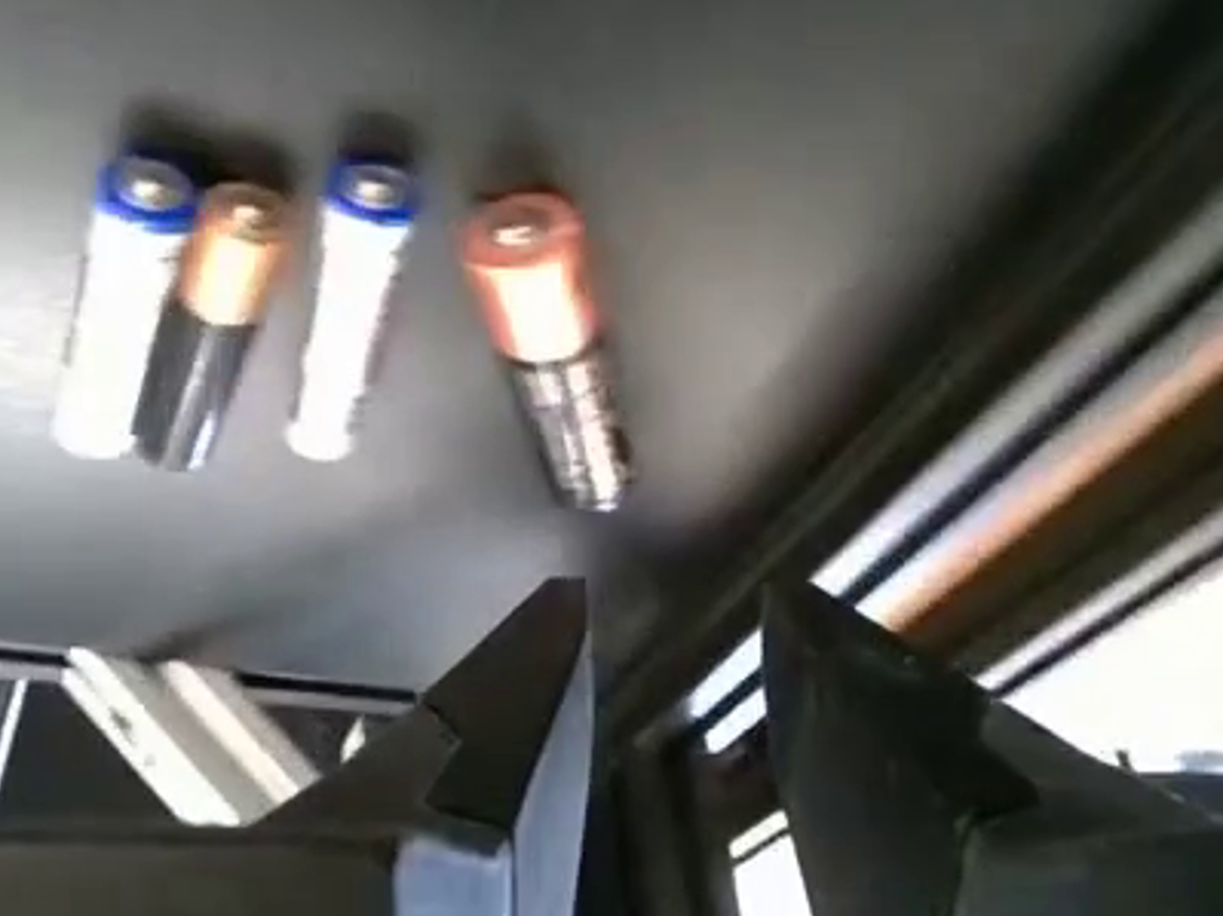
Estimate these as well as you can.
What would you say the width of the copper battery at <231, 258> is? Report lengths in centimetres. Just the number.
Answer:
1.0
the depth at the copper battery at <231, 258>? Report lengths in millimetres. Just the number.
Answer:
106
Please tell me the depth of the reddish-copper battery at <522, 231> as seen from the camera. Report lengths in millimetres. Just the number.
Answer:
117
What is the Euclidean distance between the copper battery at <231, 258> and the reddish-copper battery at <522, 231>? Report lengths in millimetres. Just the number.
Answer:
33
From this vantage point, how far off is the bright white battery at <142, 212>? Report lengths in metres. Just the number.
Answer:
0.101
